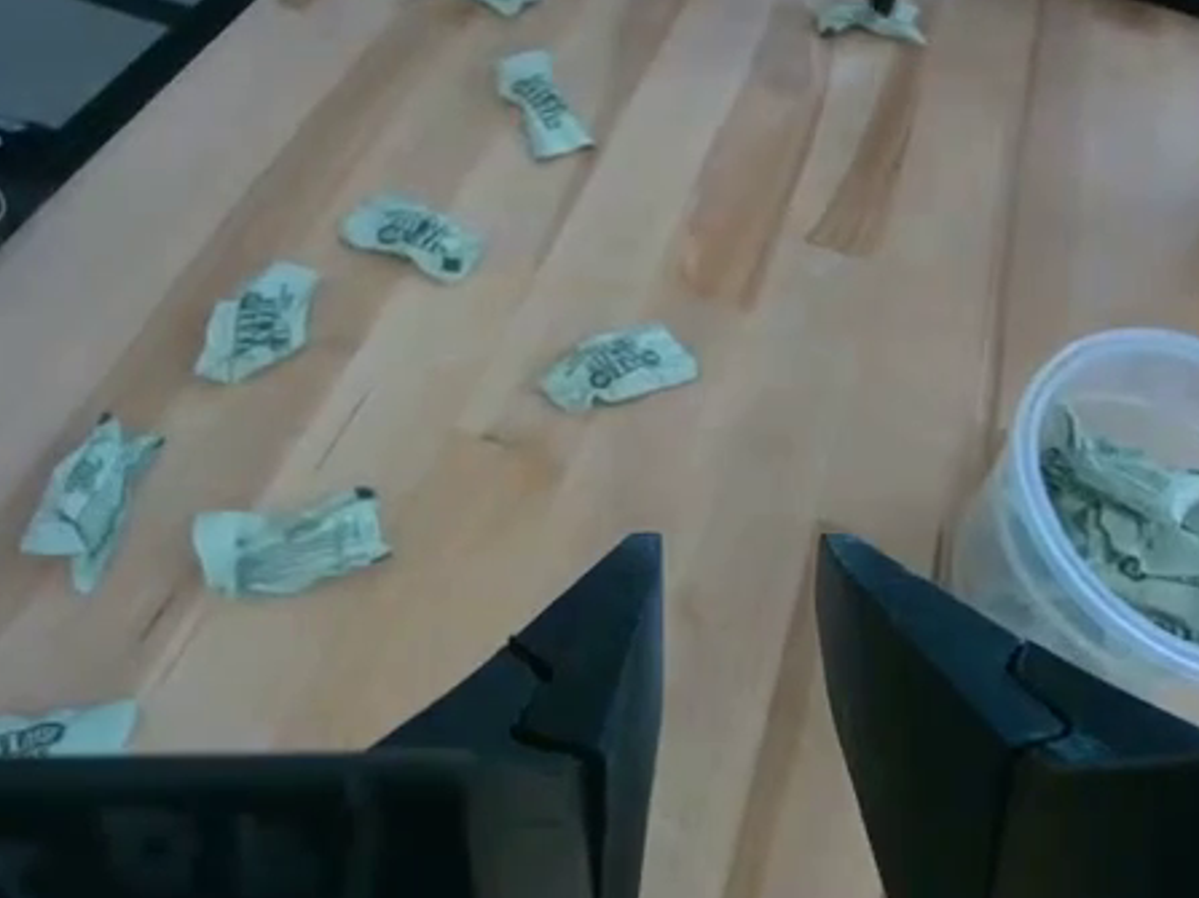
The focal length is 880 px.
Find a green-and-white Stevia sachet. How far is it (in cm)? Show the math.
Position in the image: (256, 331)
Endpoints: (195, 372), (314, 286)
Apparent size = √((314 - 195)² + (372 - 286)²) = 147 px
Physical size ≈ 5.2 cm
Depth = focal length · physical size / apparent size = 880 · 5.2 / 147 = 31.1 cm
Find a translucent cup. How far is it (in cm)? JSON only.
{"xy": [1160, 387], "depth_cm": 26.6}
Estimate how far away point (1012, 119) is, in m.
0.441
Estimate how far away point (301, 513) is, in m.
0.283
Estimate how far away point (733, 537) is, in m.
0.299
